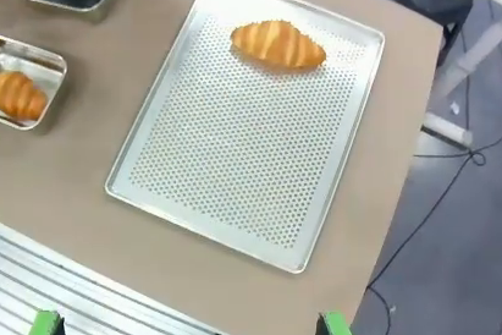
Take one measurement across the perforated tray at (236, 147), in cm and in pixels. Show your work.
True span ~ 30.6 cm
Opposite edges: (158, 78), (346, 157)
Span in the image = sqrt((346 - 158)**2 + (157 - 78)**2) = 204 px
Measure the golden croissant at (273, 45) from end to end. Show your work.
True span ~ 12.9 cm
Opposite edges: (233, 45), (319, 45)
Span in the image = 319 - 233 = 86 px
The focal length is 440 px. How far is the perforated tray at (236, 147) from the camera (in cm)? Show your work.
Distance from the camera = focal length * true span / span in the image = 440 * 30.6 / 204 = 66.0 cm
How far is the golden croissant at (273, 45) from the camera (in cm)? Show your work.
Distance from the camera = focal length * true span / span in the image = 440 * 12.9 / 86 = 66.0 cm
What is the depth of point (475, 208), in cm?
141.7
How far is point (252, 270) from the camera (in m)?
0.603
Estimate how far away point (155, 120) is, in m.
0.652
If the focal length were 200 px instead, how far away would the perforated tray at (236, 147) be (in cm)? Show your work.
Distance from the camera = focal length * true span / span in the image = 200 * 30.6 / 204 = 30.0 cm
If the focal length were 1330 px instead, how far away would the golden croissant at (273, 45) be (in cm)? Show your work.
Distance from the camera = focal length * true span / span in the image = 1330 * 12.9 / 86 = 199.5 cm
